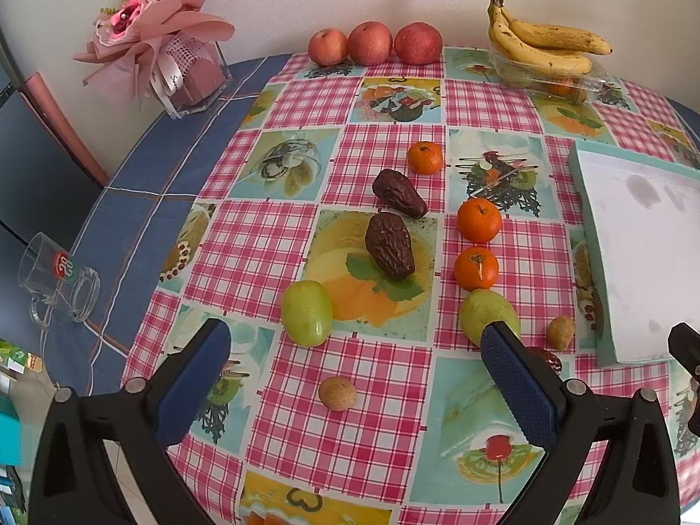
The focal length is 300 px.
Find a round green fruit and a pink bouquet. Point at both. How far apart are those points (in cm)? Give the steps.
Round green fruit: at (308, 315), depth ≈ 20.8 cm
Pink bouquet: at (155, 45), depth ≈ 28.0 cm
Offset in the image plane ≈ 38.7 cm
Depth offset = 28.0 - 20.8 = 7.2 cm
Total distance = √(offset in the image plane² + depth offset²) = √(38.7² + 7.2²) = 39.4 cm
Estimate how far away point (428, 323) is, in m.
0.223
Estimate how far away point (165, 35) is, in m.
0.300
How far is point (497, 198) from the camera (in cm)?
27.2
